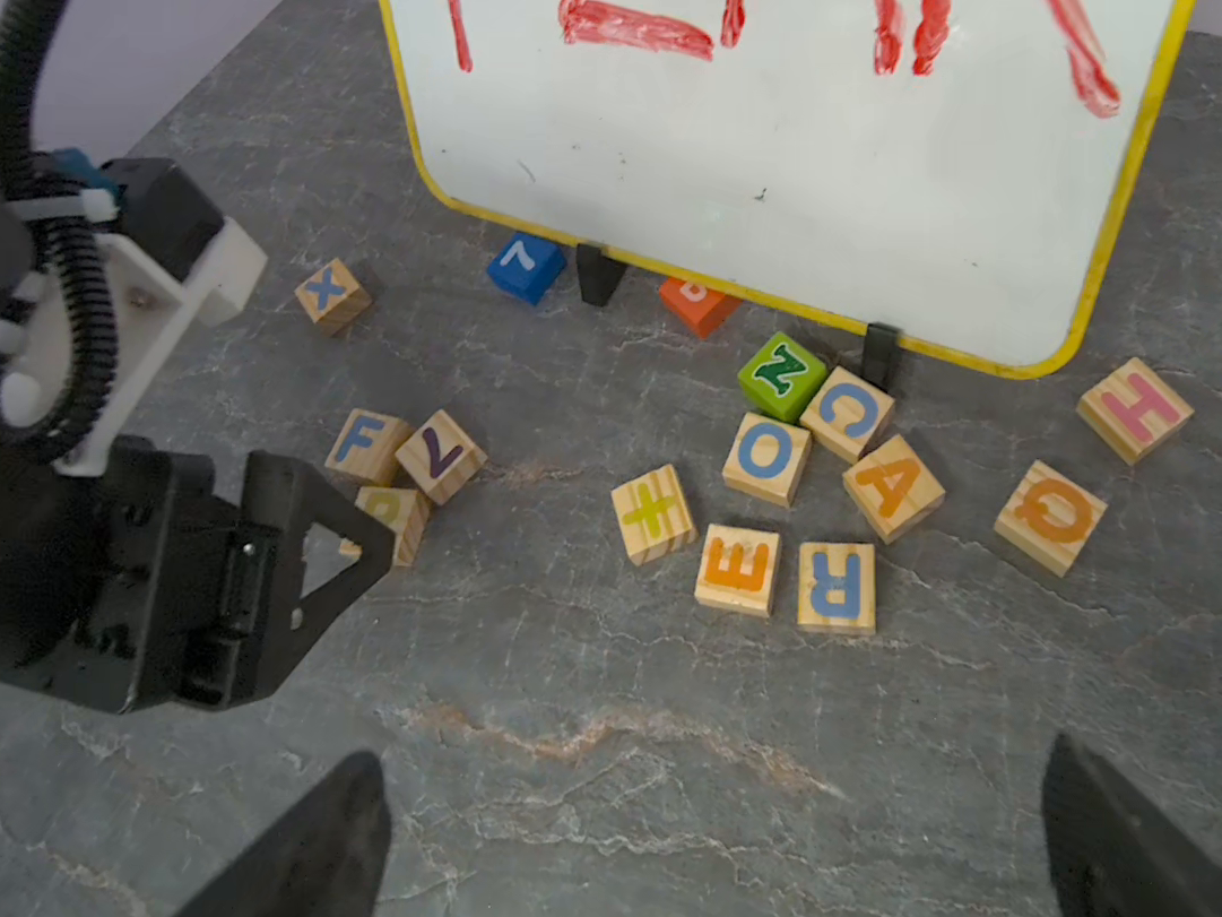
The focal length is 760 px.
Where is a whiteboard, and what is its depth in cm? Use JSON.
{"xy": [876, 155], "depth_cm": 29.9}
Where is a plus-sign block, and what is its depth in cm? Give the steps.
Position in the image: (657, 528)
Edges: (639, 477), (665, 554)
Apparent size = sqrt((665 - 639)^2 + (554 - 477)^2) = 81 px
Physical size: about 3.3 cm
Depth = focal length * physical size / apparent size = 760 * 3.3 / 81 = 31.0 cm
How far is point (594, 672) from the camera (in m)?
0.311
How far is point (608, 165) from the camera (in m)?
0.361
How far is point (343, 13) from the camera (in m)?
0.575
